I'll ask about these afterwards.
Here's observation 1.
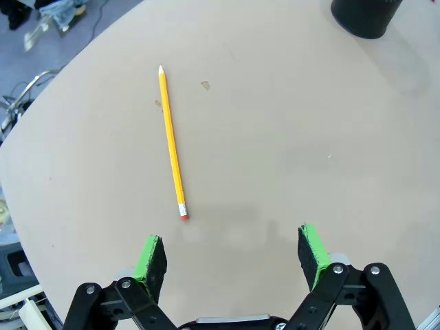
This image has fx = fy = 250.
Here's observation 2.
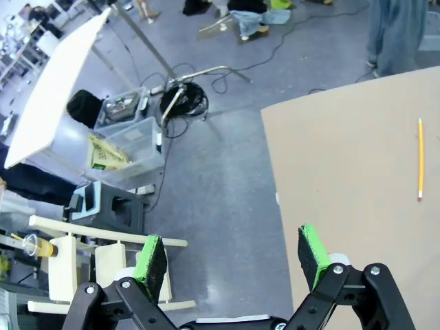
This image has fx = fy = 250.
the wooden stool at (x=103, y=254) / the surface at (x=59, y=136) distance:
2301 mm.
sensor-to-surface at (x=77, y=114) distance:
2005 mm.
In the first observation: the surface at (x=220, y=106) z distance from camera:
264 mm.
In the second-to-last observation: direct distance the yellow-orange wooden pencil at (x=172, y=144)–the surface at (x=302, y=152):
136 mm.
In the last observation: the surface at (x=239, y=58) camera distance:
1937 mm.
